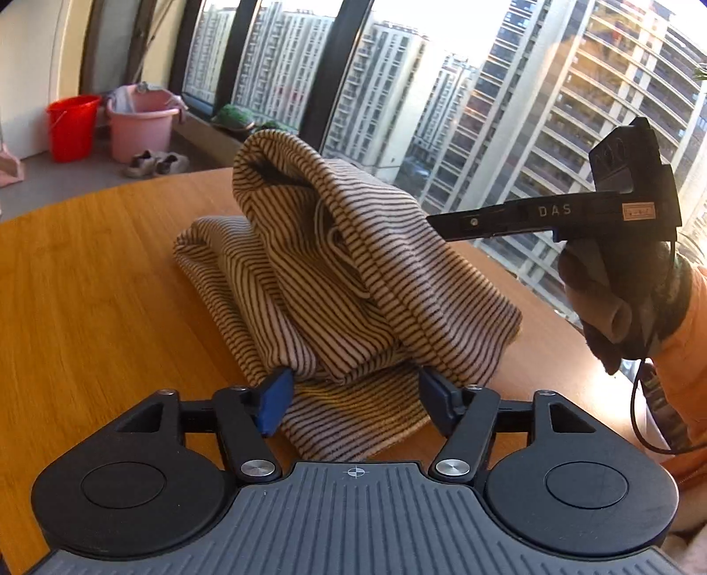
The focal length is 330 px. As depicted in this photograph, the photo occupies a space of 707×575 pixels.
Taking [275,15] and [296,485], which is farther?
[275,15]

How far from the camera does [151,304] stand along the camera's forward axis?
181 mm

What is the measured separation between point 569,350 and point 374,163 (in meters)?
0.981

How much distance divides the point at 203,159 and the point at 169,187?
4.540 feet

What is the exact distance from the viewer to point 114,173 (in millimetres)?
1189

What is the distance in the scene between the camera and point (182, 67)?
152.2cm

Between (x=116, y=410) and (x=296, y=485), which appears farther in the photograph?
(x=116, y=410)

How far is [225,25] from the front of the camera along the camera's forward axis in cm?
123.1

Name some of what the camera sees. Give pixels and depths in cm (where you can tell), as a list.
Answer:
- striped garment (336, 283)
- wooden table (89, 283): 17.0 cm

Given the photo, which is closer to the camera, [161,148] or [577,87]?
[577,87]

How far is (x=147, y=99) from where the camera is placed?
1348 millimetres

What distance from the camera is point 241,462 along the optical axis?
0.201ft

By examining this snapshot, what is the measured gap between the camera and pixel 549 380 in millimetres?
259

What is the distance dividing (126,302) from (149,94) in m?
1.906

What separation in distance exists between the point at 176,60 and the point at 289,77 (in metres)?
1.089

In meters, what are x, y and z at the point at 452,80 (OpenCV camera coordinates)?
(0.313, -0.665, 0.844)

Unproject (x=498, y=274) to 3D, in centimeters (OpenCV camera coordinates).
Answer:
(17.5, -2.2, 37.0)

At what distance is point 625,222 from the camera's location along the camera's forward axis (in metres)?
0.157
